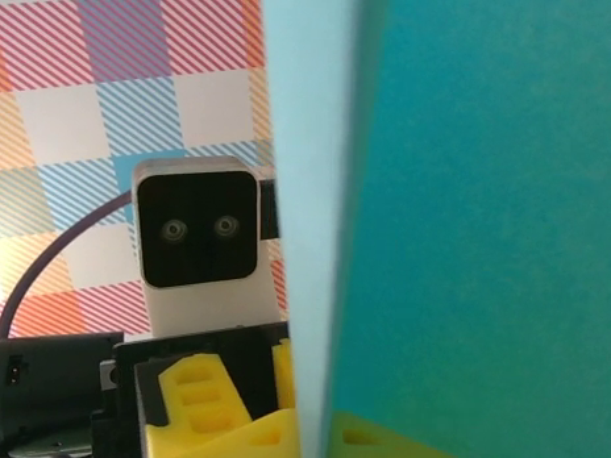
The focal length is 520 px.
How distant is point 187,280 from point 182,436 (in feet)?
0.235

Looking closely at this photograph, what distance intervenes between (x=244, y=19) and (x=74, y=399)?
0.468 metres

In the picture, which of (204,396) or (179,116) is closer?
(204,396)

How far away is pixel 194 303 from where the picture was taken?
0.191m

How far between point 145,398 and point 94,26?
0.520 meters

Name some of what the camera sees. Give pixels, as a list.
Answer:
- paper (522,186)

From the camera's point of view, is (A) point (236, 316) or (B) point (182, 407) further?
(A) point (236, 316)

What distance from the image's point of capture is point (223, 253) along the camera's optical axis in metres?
0.189

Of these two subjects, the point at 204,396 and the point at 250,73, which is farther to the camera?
the point at 250,73

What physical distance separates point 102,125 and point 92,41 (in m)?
0.090

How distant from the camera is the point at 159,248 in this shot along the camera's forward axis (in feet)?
0.591

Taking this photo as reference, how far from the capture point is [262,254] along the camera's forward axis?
0.638ft

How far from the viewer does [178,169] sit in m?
0.176

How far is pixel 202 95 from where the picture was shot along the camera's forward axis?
60.1 cm

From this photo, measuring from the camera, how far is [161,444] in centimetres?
12.1

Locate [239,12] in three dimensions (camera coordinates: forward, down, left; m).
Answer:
(0.575, -0.239, 0.074)

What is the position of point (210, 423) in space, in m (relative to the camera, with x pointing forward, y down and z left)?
(0.131, 0.050, 0.024)

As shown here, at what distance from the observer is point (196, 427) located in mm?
129
